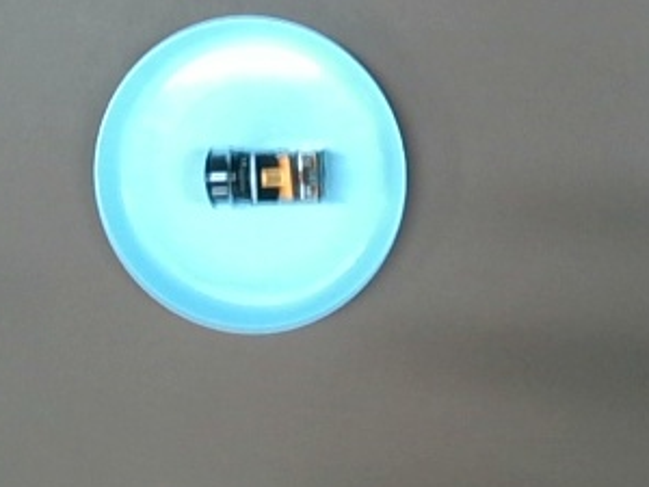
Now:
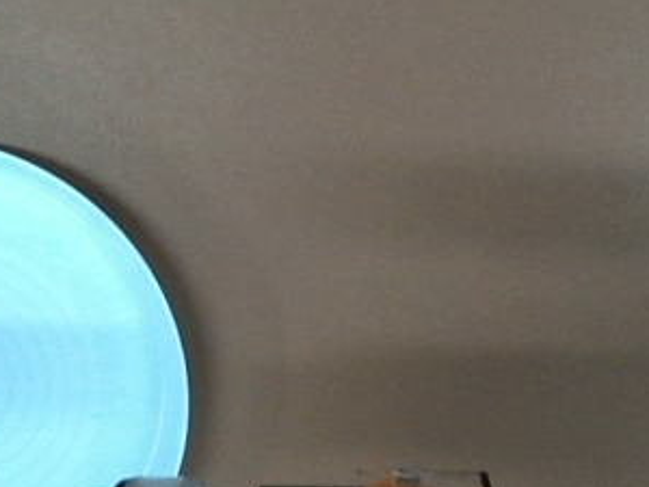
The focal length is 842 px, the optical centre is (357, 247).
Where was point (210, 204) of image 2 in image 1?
[421, 65]
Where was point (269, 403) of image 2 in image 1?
[452, 194]
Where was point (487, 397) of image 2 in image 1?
[593, 194]
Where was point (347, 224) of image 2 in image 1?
[506, 79]
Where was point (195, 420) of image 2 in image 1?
[405, 204]
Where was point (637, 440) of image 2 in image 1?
out of view
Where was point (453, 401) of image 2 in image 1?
[570, 197]
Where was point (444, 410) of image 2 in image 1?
[564, 202]
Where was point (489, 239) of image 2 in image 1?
[598, 90]
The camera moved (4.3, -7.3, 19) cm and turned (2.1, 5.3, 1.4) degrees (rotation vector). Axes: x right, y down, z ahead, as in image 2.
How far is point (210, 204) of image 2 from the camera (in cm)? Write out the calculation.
Match in image 1: (421, 65)
Lens distortion: small
Corrected for the turn = (421, 65) rotated by (-2.1, -5.3, -1.4) degrees = (339, 97)
Disparity in x = 339 - 210 = 129 px
Pixels from centre = 339 - 357 = -18 px
Depth = (focal length * move right - pixels from centre * move ahead) / disparity = (842 * 4.3 - (-18) * 19) / 129 = (3620.6 - (-342)) / 129 = 3962.6 / 129 = 30.7 cm
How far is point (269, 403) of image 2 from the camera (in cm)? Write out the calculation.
Match in image 1: (452, 194)
Lens distortion: small
Corrected for the turn = (452, 194) rotated by (-2.1, -5.3, -1.4) degrees = (373, 224)
Disparity in y = 224 - 403 = -179 px
Pixels from centre = 224 - 247 = -23 px
Depth = (focal length * move down - pixels from centre * move ahead) / disparity = (842 * (-7.3) - (-23) * 19) / (-179) = (-6146.6 - (-437)) / (-179) = -5709.6 / (-179) = 31.9 cm
